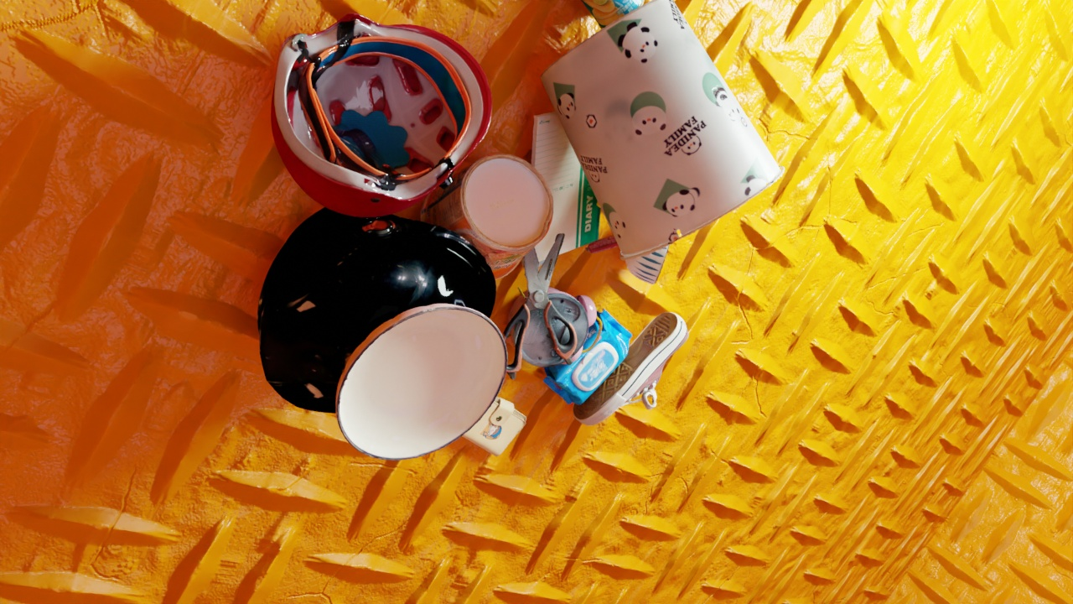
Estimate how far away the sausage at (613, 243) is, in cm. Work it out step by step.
Opposite edges: (587, 246), (682, 234)
Real size: about 13.9 cm
Size in pixels = sqrt((682 - 587)^2 + (246 - 234)^2) = 96 px
Focal length: about 770 px
Distance = focal length * real size / size in pixels = 770 * 13.9 / 96 = 111.5 cm
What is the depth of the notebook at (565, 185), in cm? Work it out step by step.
Opposite edges: (554, 114), (562, 253)
Real size: about 19.4 cm
Size in pixels = sqrt((562 - 554)^2 + (253 - 114)^2) = 139 px
Distance = focal length * real size / size in pixels = 770 * 19.4 / 139 = 107.5 cm
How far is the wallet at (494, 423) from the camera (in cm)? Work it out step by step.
Opposite edges: (513, 403), (476, 445)
Real size: about 8.7 cm
Size in pixels = sqrt((513 - 476)^2 + (445 - 403)^2) = 56 px
Distance = focal length * real size / size in pixels = 770 * 8.7 / 56 = 119.6 cm
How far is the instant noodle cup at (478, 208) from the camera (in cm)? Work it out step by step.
Opposite edges: (533, 167), (466, 239)
Real size: about 12.2 cm
Size in pixels = sqrt((533 - 466)^2 + (239 - 167)^2) = 98 px
Distance = focal length * real size / size in pixels = 770 * 12.2 / 98 = 95.9 cm
